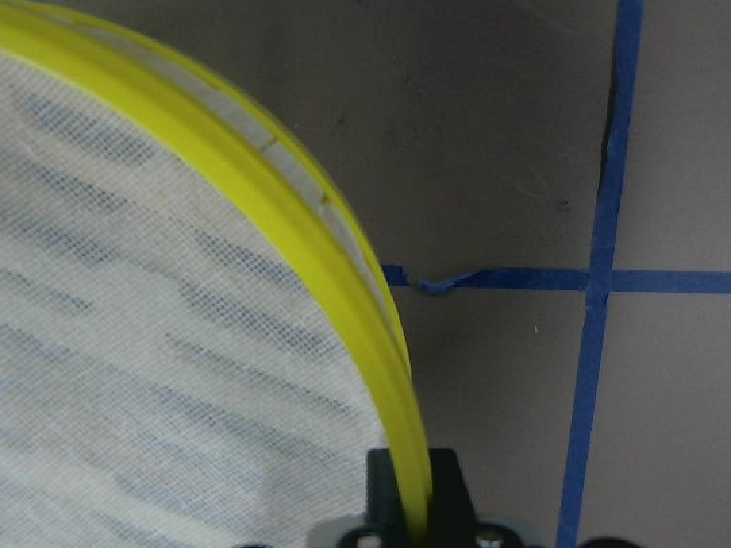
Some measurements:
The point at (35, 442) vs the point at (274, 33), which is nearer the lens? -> point at (35, 442)
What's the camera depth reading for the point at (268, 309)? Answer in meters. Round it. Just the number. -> 0.15
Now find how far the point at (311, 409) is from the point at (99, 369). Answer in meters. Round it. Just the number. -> 0.05
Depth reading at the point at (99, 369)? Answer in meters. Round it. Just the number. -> 0.16
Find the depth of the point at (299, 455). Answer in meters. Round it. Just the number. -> 0.16
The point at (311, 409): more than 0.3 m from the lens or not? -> no
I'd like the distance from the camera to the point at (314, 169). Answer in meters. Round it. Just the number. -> 0.14
